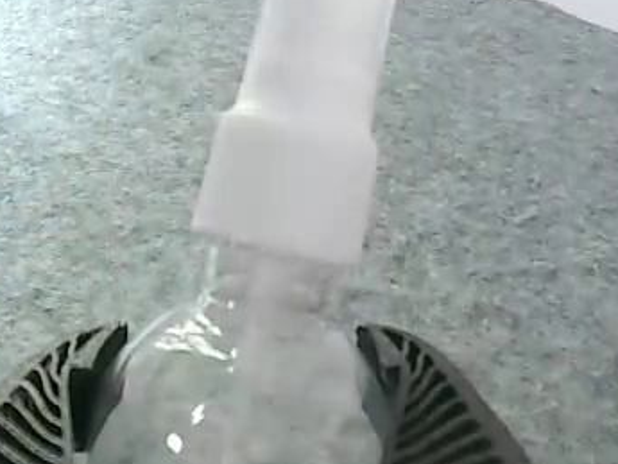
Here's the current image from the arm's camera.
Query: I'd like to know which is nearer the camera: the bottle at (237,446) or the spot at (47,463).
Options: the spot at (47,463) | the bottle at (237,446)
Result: the spot at (47,463)
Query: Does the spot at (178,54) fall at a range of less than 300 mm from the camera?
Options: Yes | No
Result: No
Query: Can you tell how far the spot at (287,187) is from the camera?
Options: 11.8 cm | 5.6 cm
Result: 11.8 cm
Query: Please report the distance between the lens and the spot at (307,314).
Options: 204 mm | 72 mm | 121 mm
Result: 121 mm
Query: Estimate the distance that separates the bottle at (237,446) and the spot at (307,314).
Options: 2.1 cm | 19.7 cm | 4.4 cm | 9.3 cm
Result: 2.1 cm
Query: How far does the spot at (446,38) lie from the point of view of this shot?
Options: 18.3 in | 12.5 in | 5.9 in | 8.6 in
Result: 18.3 in
